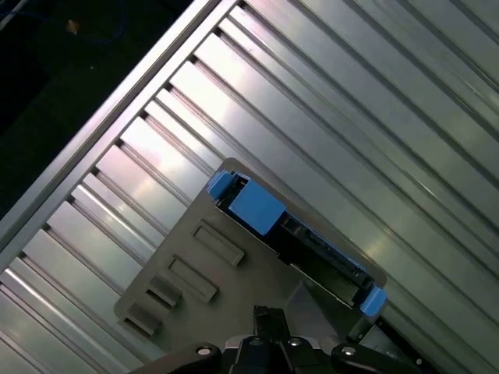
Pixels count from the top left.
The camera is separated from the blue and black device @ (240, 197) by 172 millimetres.
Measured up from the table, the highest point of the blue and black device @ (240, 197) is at 164 millimetres.
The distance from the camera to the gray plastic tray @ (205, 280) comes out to 314 millimetres.
